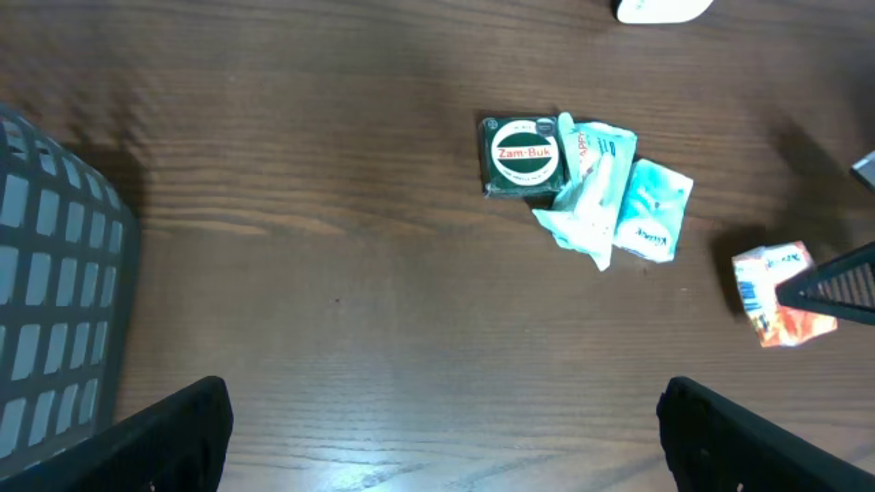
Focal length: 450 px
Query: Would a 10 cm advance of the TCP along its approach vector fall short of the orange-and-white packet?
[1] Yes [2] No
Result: [1] Yes
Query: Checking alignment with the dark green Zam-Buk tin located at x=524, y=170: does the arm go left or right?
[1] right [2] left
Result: [1] right
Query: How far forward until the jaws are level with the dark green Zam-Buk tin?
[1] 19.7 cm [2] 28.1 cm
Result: [2] 28.1 cm
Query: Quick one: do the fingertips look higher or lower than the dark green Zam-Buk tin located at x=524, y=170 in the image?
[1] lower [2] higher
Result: [1] lower
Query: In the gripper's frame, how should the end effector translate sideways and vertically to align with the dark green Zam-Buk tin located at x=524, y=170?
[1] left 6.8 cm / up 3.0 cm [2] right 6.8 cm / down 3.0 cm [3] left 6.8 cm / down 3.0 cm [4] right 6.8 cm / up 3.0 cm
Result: [2] right 6.8 cm / down 3.0 cm
